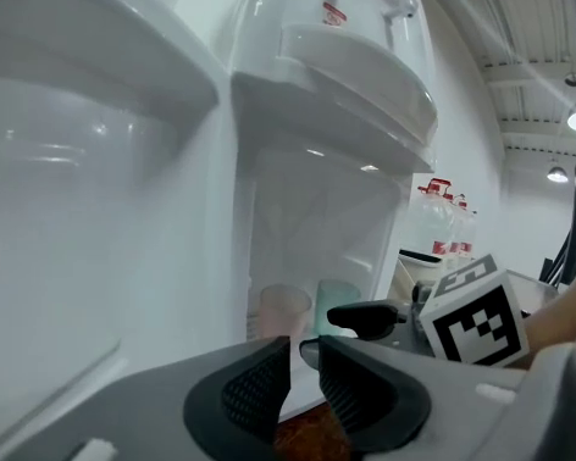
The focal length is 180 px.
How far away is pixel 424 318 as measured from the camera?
97mm

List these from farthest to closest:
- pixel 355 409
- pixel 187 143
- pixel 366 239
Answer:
pixel 366 239, pixel 187 143, pixel 355 409

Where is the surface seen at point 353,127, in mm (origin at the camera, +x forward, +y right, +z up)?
(156, 60, 97)

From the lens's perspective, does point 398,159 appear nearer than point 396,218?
Yes

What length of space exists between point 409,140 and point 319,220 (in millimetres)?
235

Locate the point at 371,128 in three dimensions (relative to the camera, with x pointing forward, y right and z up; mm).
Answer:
(154, 78, 96)

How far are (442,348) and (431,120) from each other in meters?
0.236

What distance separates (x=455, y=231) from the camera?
2.401 feet

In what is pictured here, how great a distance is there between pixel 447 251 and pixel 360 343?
3.198 feet

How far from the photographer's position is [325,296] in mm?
312

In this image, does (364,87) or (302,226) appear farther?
(302,226)

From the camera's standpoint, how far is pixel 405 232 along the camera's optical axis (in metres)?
0.819

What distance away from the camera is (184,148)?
0.098 metres

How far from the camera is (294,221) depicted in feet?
1.213

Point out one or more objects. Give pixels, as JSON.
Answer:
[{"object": "pink cup", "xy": [284, 310]}]

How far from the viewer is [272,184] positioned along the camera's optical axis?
332mm

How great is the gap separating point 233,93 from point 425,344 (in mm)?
227

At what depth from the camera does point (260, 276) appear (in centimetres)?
36.3
